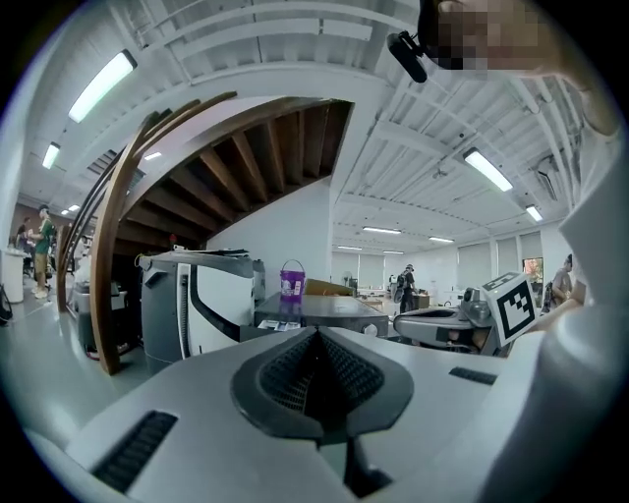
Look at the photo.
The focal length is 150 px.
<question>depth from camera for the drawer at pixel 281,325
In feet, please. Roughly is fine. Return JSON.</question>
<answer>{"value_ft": 2}</answer>
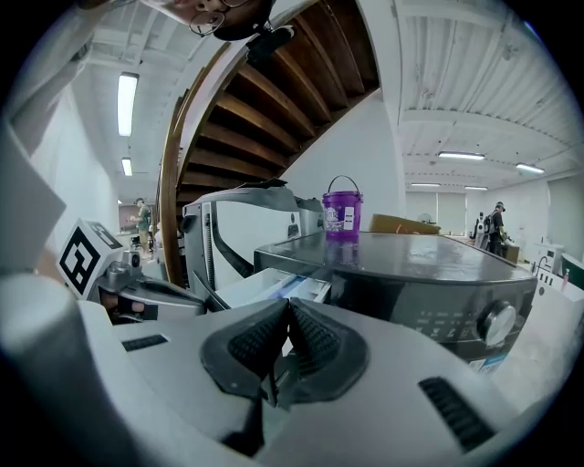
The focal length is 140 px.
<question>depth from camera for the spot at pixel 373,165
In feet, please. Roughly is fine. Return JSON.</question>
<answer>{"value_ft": 4}</answer>
